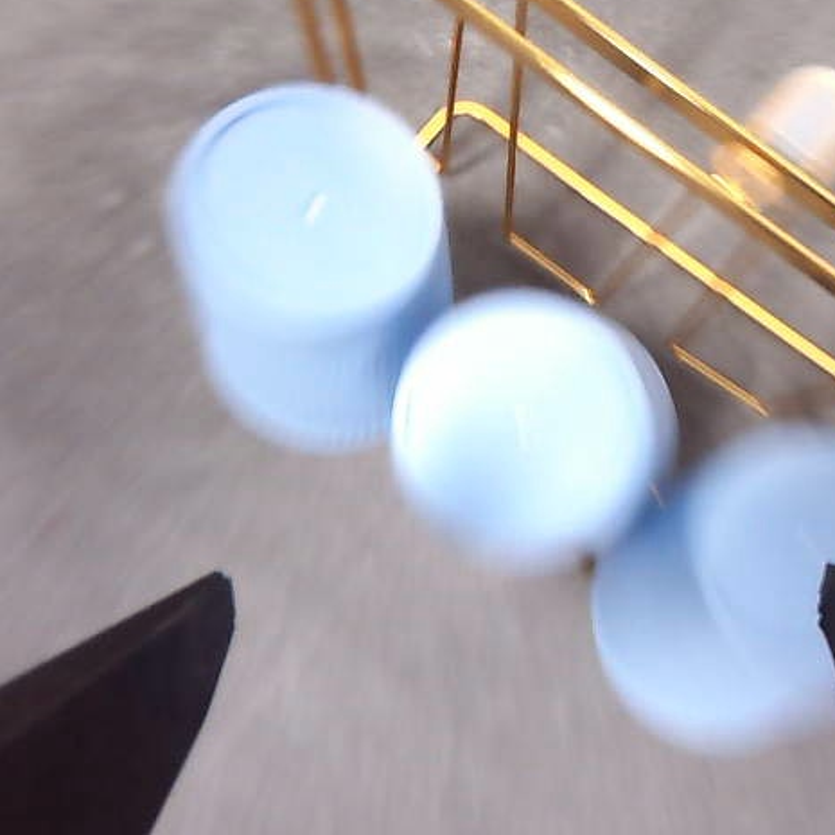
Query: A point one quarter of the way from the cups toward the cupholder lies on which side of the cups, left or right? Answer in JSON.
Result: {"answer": "right"}
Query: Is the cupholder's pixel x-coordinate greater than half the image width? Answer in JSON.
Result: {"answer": "yes"}
